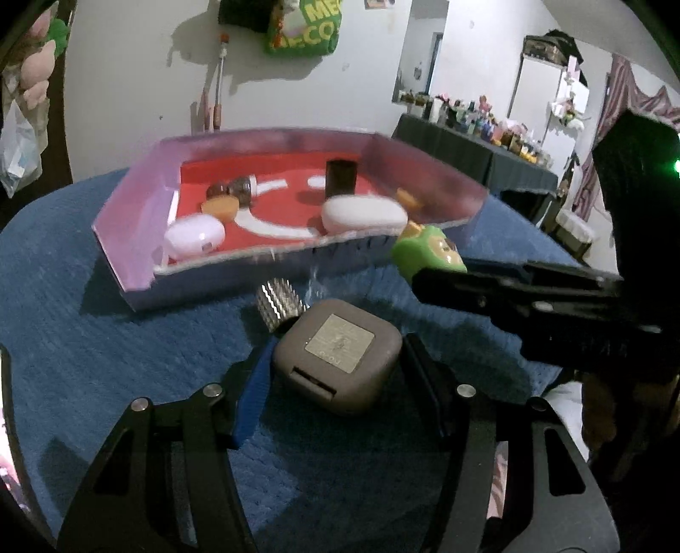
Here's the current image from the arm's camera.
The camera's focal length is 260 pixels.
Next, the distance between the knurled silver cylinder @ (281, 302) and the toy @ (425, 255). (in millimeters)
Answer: 82
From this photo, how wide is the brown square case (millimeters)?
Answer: 46
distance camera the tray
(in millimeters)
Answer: 170
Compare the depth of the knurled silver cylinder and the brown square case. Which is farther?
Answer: knurled silver cylinder
